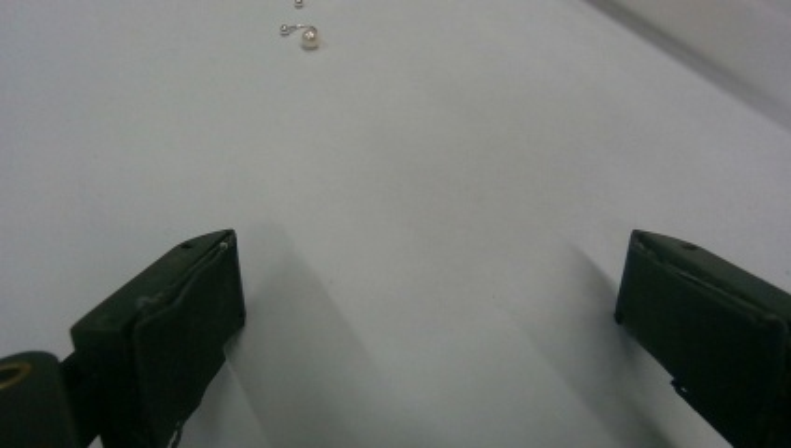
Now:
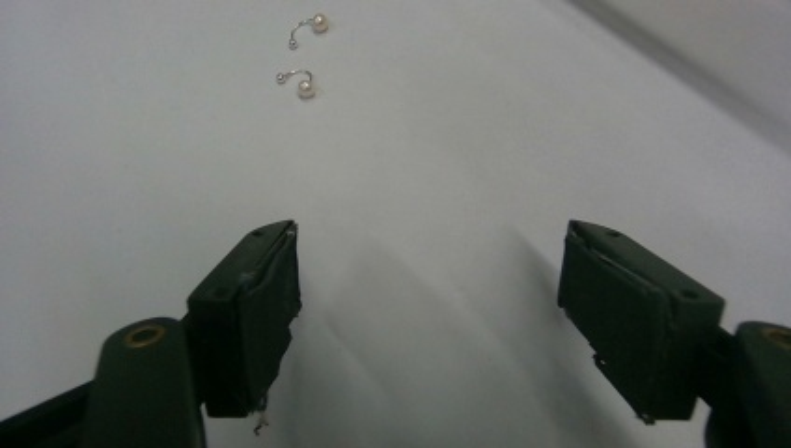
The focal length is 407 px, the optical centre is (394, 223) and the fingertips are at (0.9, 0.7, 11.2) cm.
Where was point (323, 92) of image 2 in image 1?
[327, 45]
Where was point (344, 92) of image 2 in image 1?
[348, 47]
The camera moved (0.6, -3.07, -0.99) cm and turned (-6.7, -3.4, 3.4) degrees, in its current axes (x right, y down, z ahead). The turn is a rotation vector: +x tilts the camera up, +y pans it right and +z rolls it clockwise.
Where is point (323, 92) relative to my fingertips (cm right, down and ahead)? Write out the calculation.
Match in image 1: (327, 45)
Lens distortion: small
Corrected for the turn = (327, 45) rotated by (6.7, 3.4, -3.4) degrees = (336, -9)
Disparity in y = -9 - 92 = -101 px
Pixels from centre = -9 - 223 = -232 px
Depth = (focal length · move down - pixels from centre · move ahead) / disparity = (407 · (-3.07) - (-232) · (-0.99)) / (-101) = (-1249.49 - 229.68) / (-101) = -1479.17 / (-101) = 14.6 cm
Right of the camera = (x - centre x) · depth / focal length = (323 - 394) · 14.6 / 407 = -2.5 cm
Down from the camera = (y - centre y) · depth / focal length = (92 - 223) · 14.6 / 407 = -4.7 cm
Offset = (right, down, depth) - fingertips = (-2.5, -4.7, 14.6) - (0.9, 0.7, 11.2) = (-3.4, -5.4, 3.4) cm
If I closed now, would that point be between the fingertips? no
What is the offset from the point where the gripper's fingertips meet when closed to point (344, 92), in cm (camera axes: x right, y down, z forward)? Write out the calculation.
Match in image 1: (348, 47)
Lens distortion: small
Corrected for the turn = (348, 47) rotated by (6.7, 3.4, -3.4) degrees = (358, -9)
Disparity in y = -9 - 92 = -101 px
Pixels from centre = -9 - 223 = -232 px
Depth = (focal length · move down - pixels from centre · move ahead) / disparity = (407 · (-3.07) - (-232) · (-0.99)) / (-101) = (-1249.49 - 229.68) / (-101) = -1479.17 / (-101) = 14.6 cm
Right of the camera = (x - centre x) · depth / focal length = (344 - 394) · 14.6 / 407 = -1.8 cm
Down from the camera = (y - centre y) · depth / focal length = (92 - 223) · 14.6 / 407 = -4.7 cm
Offset = (right, down, depth) - fingertips = (-1.8, -4.7, 14.6) - (0.9, 0.7, 11.2) = (-2.7, -5.4, 3.4) cm
If I closed now, would that point be between the fingertips? no
